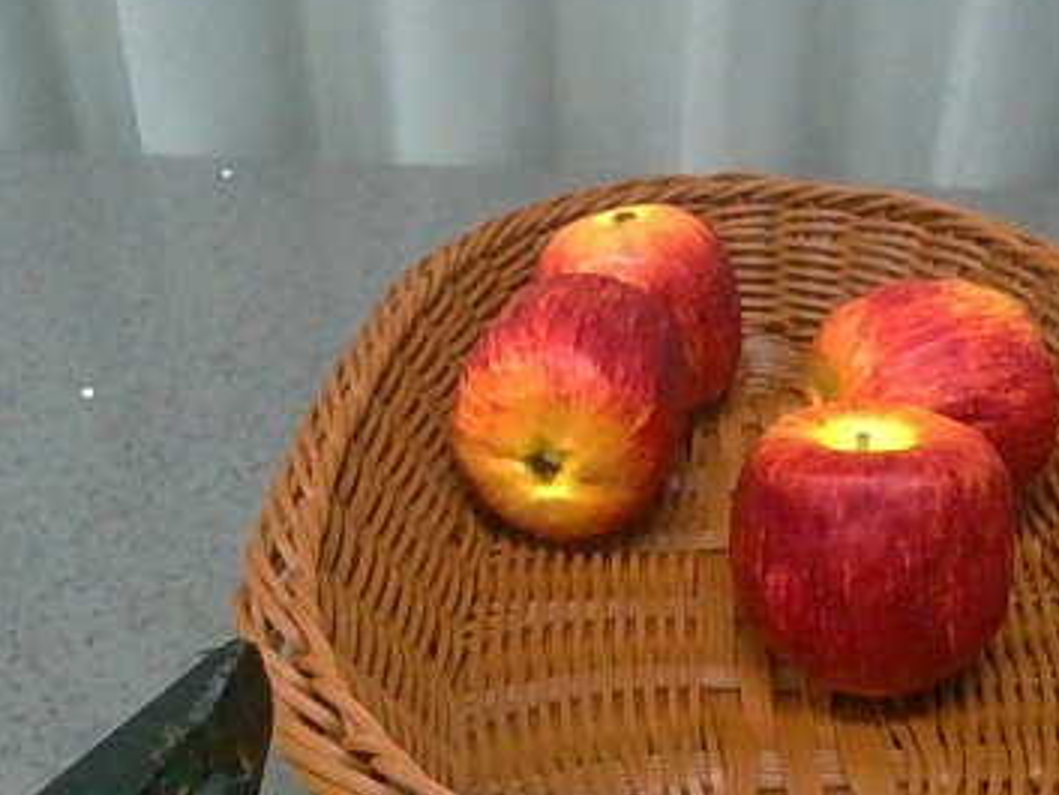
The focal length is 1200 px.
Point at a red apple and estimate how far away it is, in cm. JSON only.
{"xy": [655, 247], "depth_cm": 37.4}
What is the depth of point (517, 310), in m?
0.33
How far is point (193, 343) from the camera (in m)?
0.48
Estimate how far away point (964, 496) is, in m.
0.26
